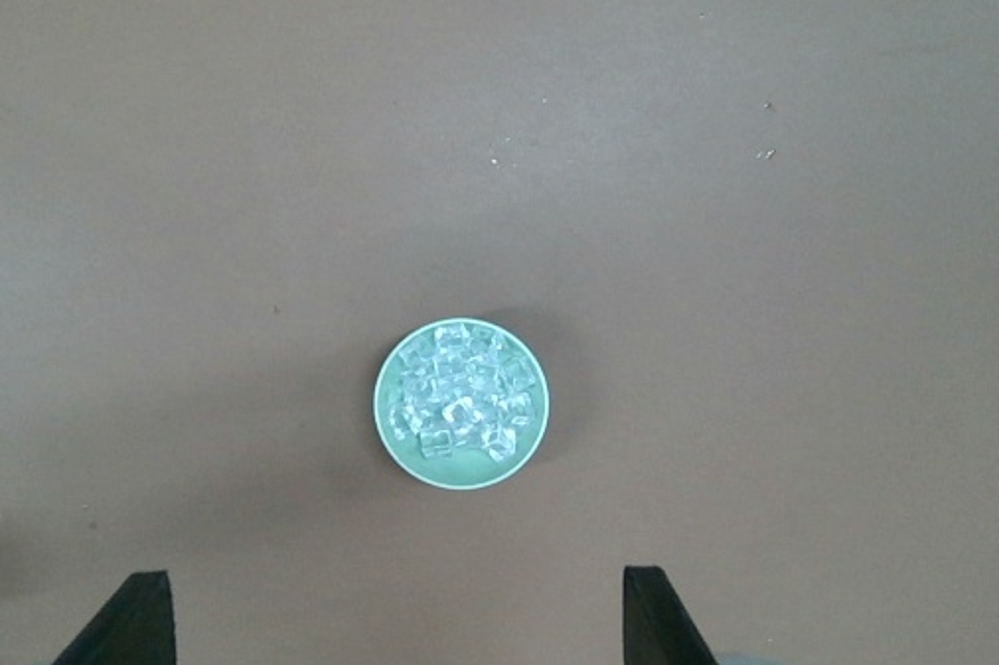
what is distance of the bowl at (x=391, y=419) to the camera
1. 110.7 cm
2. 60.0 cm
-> 2. 60.0 cm
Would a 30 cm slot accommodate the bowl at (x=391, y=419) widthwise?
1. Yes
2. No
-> 1. Yes
